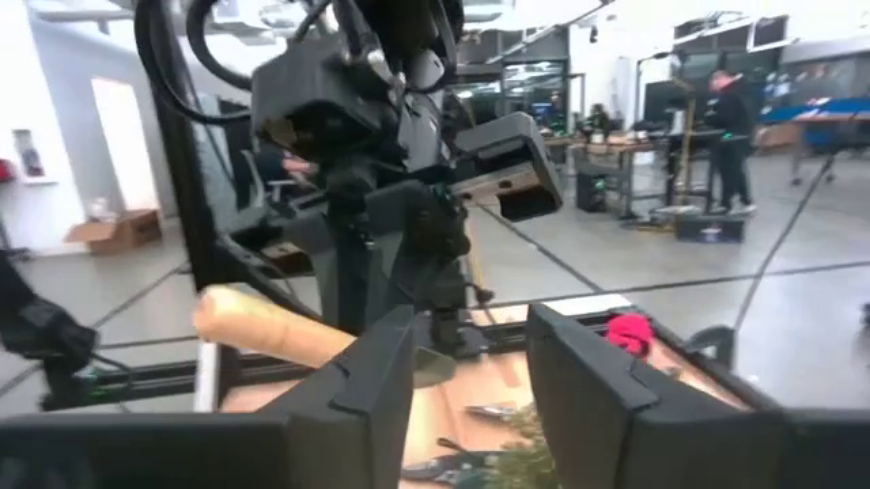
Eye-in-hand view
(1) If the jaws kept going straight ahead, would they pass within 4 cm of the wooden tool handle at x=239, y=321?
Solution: No
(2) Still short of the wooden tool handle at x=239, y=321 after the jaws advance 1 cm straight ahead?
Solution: Yes
